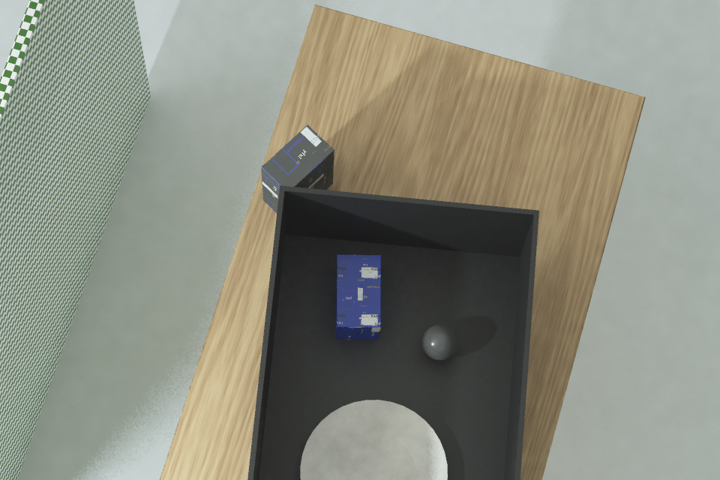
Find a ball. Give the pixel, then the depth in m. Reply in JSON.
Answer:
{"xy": [439, 342], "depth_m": 3.418}

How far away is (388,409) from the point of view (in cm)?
342.3

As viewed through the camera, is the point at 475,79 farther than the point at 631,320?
No

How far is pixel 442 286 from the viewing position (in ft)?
11.50

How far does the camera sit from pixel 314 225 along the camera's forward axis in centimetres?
346.5

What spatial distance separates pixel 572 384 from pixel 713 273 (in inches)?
14.34

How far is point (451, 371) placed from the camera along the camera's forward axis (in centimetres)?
346.2

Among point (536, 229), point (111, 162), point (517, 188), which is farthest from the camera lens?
point (111, 162)

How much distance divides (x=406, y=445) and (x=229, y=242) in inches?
37.36

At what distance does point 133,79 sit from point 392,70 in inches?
26.93

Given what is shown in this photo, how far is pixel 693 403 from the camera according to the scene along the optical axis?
13.690 ft

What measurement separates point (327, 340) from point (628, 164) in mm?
1079

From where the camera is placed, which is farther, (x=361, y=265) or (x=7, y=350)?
(x=7, y=350)

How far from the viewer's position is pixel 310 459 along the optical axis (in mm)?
3395

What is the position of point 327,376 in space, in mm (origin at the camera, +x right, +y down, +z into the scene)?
(-52, 219, 3454)

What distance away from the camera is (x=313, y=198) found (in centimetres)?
333.9

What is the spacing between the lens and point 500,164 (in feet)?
11.73

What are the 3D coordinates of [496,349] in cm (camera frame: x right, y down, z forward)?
(22.0, 17.5, 347.5)
